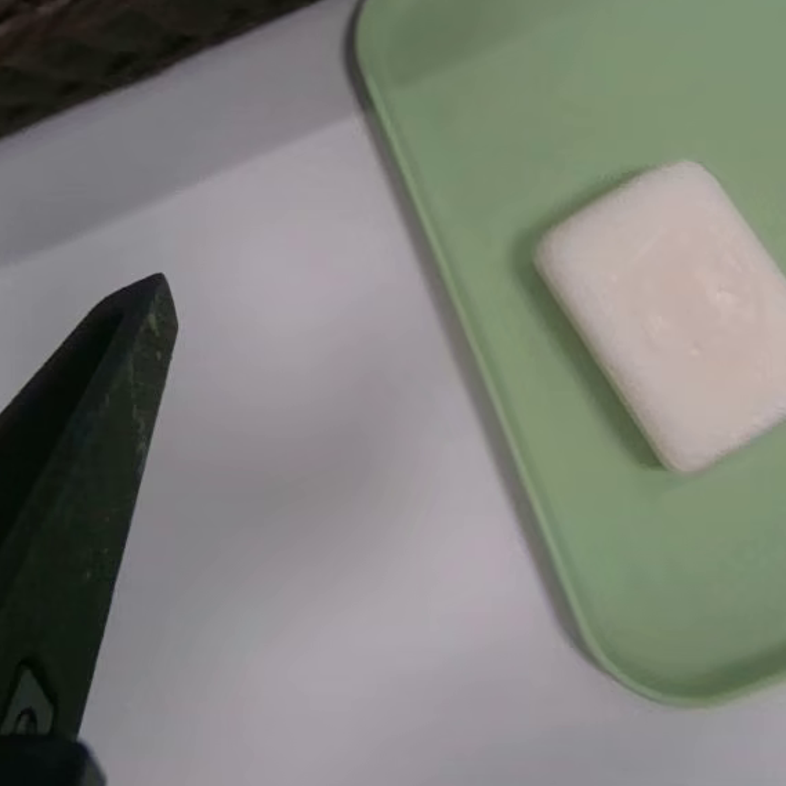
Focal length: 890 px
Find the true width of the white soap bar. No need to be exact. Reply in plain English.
roughly 6 cm
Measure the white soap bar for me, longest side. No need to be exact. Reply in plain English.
around 8 cm
